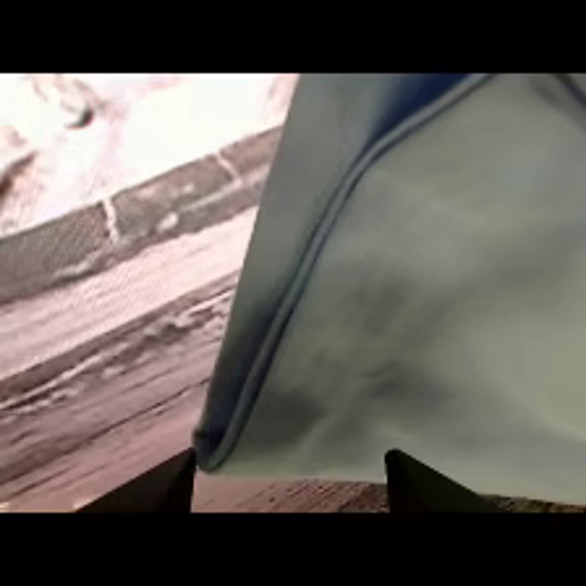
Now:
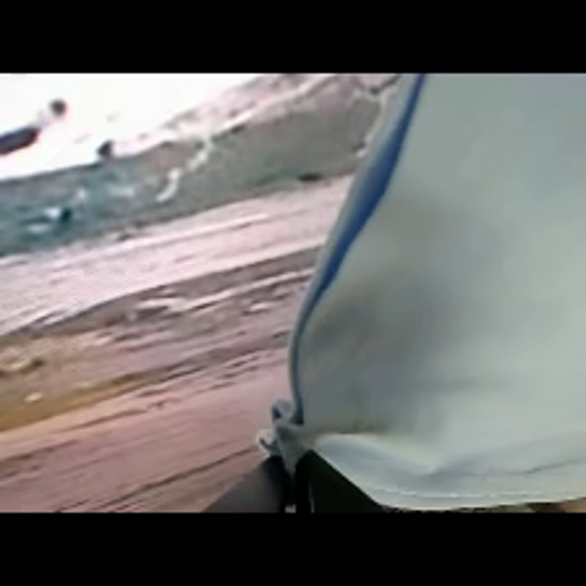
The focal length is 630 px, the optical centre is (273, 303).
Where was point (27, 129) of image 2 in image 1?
out of view
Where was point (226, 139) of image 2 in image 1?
out of view
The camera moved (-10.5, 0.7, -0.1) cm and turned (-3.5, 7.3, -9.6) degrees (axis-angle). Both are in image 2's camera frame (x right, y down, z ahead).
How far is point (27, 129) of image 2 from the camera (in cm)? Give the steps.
Same point in image 1: out of view, so can't triangulate
Estimated depth ≈ 12.4 cm
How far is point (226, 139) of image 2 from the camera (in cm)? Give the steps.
Same point in image 1: out of view, so can't triangulate
Estimated depth ≈ 14.1 cm
